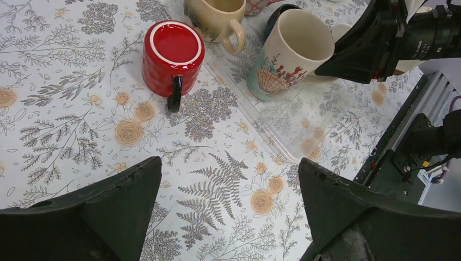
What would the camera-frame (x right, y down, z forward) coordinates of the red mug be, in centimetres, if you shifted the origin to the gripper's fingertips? (-7.5, -12.4, 16.3)
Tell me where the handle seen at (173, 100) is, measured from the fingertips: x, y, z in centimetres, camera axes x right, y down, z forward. (-8.0, -6.5, 18.4)
